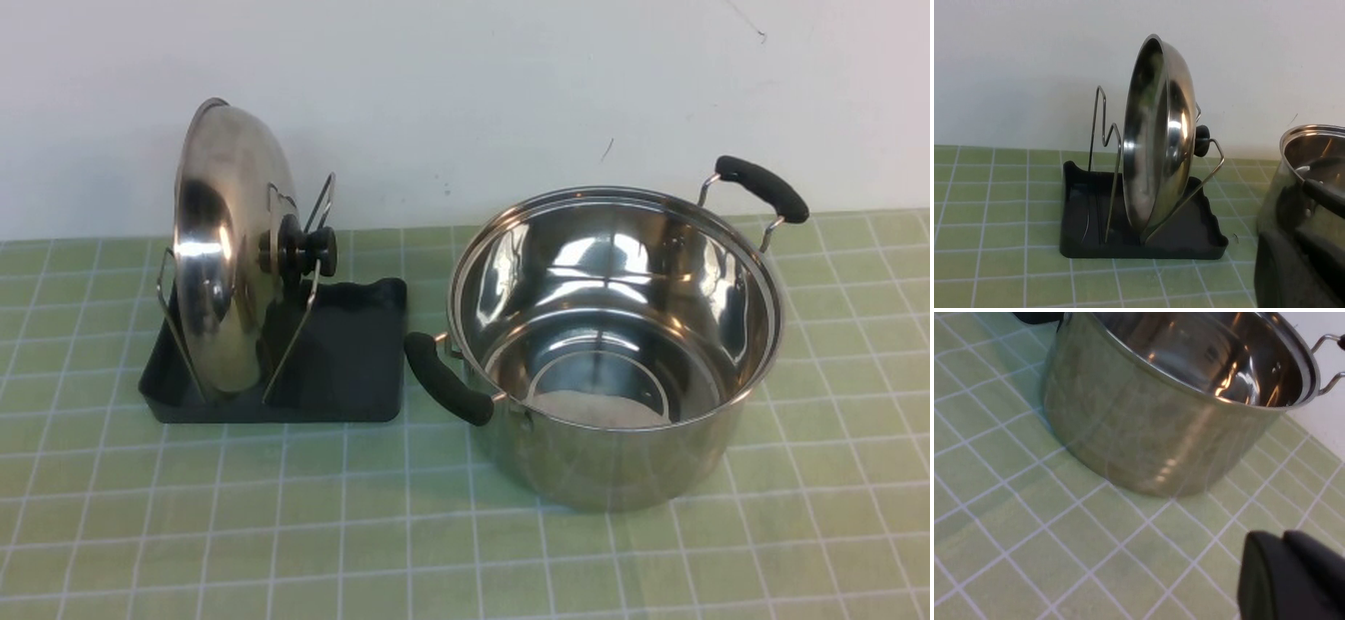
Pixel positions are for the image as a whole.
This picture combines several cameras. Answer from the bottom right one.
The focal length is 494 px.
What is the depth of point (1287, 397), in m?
0.431
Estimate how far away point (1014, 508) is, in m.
0.372
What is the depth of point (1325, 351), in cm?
58.0
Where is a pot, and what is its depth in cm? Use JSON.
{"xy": [1166, 384], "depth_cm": 34.6}
